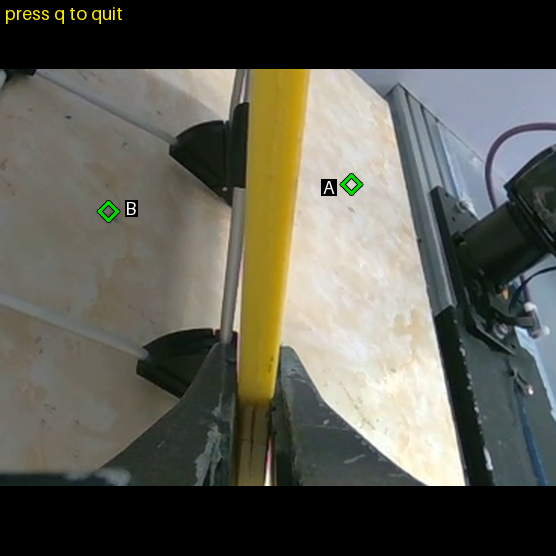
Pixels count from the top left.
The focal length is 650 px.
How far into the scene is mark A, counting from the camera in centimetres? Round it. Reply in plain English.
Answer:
The depth is 55 cm.
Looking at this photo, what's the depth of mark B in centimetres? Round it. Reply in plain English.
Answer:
Mark B sits about 31 cm away.
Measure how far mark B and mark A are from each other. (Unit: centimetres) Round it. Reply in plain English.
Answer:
Looks like 28 cm.
